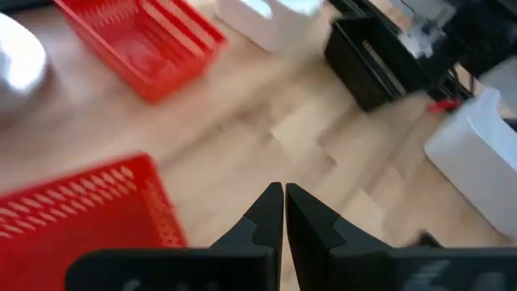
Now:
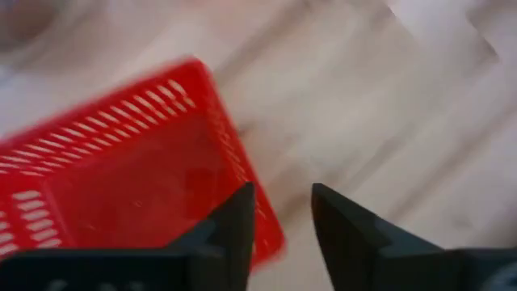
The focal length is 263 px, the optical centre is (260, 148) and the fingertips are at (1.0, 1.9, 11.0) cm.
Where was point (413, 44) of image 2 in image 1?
[287, 155]
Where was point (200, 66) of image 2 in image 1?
[148, 157]
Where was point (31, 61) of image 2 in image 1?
out of view
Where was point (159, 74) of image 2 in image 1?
[115, 161]
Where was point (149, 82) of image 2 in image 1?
[106, 165]
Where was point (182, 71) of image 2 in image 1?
[133, 160]
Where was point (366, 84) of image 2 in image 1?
[259, 179]
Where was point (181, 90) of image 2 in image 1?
[130, 175]
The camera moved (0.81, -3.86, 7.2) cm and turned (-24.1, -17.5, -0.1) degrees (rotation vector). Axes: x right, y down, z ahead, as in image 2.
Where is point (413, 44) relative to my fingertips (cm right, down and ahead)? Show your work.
Same point in image 1: (287, 155)
Lens distortion: small
With the camera's turn undone = (287, 155) rotated by (24.1, 17.5, 0.1) degrees = (381, 33)
Shift in x = 381 - 413 = -32 px
Pixels from centre = 381 - 260 = 121 px
Depth = (focal length * move right - pixels from centre * move ahead) / shift = (263 * 0.81 - 121 * 7.2) / (-32) = (213.03 - 871.2) / (-32) = -658.17 / (-32) = 20.6 cm
Right of the camera ~ 12.1 cm
Down from the camera ~ -8.3 cm
From the fingertips = (right, down, depth) - fingertips = (12.1, -8.3, 20.6) - (1.0, 1.9, 11.0) = (11.1, -10.2, 9.6) cm
Between the fingers? no
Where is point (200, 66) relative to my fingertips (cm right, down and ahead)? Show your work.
Same point in image 1: (148, 157)
Lens distortion: small
With the camera's turn undone = (148, 157) rotated by (24.1, 17.5, 0.1) degrees = (231, 44)
Shift in x = 231 - 200 = 31 px
Pixels from centre = 231 - 260 = -29 px
Depth = (focal length * move right - pixels from centre * move ahead) / shift = (263 * 0.81 - (-29) * 7.2) / 31 = (213.03 - (-208.8)) / 31 = 421.83 / 31 = 13.6 cm
Right of the camera = (x - centre x) * depth / focal length = (200 - 260) * 13.6 / 263 = -3.1 cm
Down from the camera = (y - centre y) * depth / focal length = (66 - 148) * 13.6 / 263 = -4.2 cm
From the fingertips = (right, down, depth) - fingertips = (-3.1, -4.2, 13.6) - (1.0, 1.9, 11.0) = (-4.1, -6.1, 2.6) cm
Between the fingers? no
